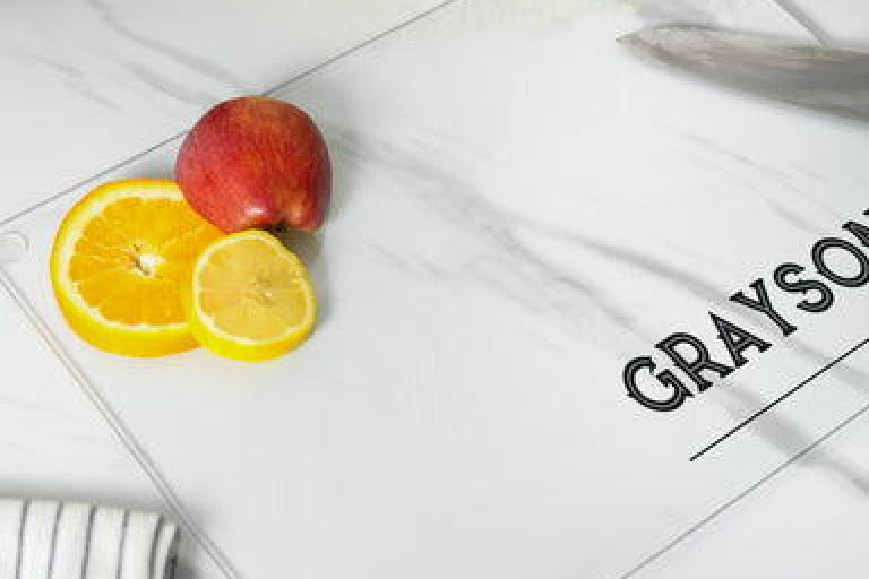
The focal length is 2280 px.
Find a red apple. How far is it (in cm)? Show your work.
Location: (256, 166)
Endpoints: (179, 152), (331, 179)
Span in the image = √((331 - 179)² + (179 - 152)²) = 154 px
Actual span ≈ 7.1 cm
Depth = focal length × actual span / span in the image = 2280 × 7.1 / 154 = 105.1 cm
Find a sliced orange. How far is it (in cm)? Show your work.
Location: (130, 265)
Endpoints: (118, 351), (139, 179)
Span in the image = √((139 - 118)² + (351 - 179)²) = 173 px
Actual span ≈ 7.9 cm
Depth = focal length × actual span / span in the image = 2280 × 7.9 / 173 = 104.1 cm
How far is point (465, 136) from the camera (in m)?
1.128
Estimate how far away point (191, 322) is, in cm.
101.5
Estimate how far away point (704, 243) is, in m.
1.096
